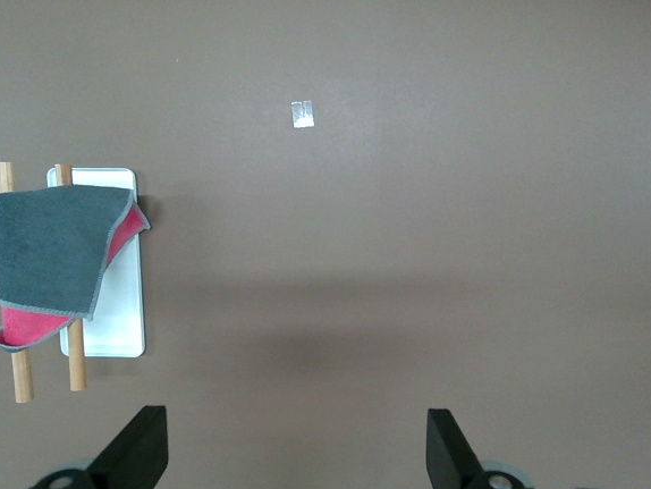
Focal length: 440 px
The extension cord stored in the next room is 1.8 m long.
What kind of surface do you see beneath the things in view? A plain, smooth grey-brown surface
Depth of the small white tag at pixel (303,114) from the viewer, in cm? 53.1
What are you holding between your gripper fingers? Nothing
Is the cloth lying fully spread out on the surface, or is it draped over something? The cloth is draped over two wooden rods.
The point at (64,259) is how far from the camera, in cm? 44.1
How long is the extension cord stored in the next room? The extension cord is 1.8 m long.
If you measured straight from the small white tag at pixel (303,114) to the tray at pixel (119,302) with a ruler, what would you get, in cm? 32.8
